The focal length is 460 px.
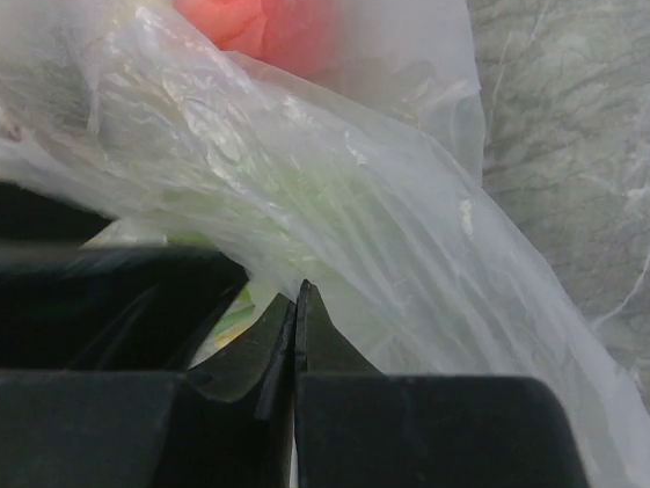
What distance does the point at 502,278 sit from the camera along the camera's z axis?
0.20m

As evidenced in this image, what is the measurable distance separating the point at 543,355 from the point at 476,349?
29mm

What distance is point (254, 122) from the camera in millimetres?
185

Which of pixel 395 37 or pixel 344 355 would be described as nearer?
pixel 344 355

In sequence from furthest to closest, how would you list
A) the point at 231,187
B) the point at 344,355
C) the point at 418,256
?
the point at 418,256 → the point at 231,187 → the point at 344,355

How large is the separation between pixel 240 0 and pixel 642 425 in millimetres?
264

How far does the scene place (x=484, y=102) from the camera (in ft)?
0.69

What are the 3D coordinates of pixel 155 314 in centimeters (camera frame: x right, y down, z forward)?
(-4.3, 1.8, 11.5)

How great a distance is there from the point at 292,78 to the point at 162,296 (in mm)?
125

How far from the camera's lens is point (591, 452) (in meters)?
0.21

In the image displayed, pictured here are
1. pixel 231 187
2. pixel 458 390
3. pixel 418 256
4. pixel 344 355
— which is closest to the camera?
pixel 458 390

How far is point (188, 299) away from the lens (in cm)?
12.3

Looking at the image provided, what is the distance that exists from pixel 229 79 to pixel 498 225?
0.438 ft

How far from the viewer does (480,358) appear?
0.21 meters

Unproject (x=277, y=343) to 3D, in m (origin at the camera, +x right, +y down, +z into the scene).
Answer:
(-0.010, 0.021, 0.095)

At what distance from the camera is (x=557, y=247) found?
209 mm

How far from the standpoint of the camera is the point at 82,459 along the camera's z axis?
0.098ft

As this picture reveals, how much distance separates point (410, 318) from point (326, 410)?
178 millimetres

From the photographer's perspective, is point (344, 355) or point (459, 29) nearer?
point (344, 355)

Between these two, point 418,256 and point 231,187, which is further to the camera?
point 418,256

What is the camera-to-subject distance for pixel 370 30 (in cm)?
20.8

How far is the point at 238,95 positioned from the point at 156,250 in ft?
0.32

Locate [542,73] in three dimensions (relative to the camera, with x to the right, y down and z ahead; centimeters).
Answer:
(9.7, -7.6, 20.3)
